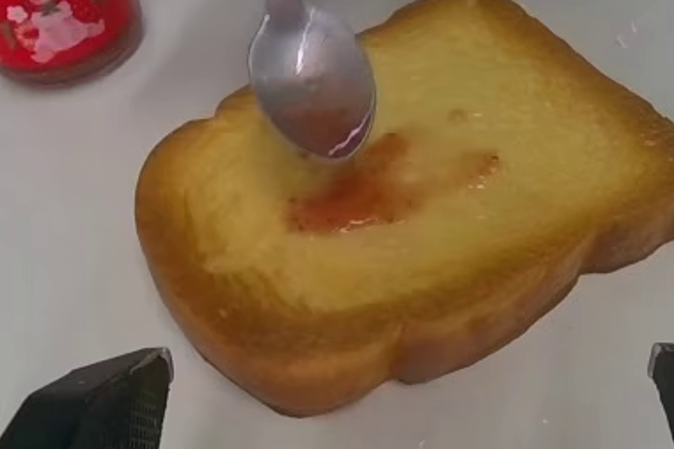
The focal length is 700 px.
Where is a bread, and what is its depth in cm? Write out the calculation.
Position in the image: (515, 174)
Edge pixels: (183, 329), (606, 78)
Apparent span = √((606 − 183)² + (329 − 78)²) = 492 px
Physical span ≈ 13.2 cm
Depth = focal length × physical span / apparent span = 700 × 13.2 / 492 = 18.8 cm
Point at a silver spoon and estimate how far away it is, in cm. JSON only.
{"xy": [309, 68], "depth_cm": 15.3}
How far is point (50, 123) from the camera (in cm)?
23.5
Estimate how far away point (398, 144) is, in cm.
18.6
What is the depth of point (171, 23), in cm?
26.0
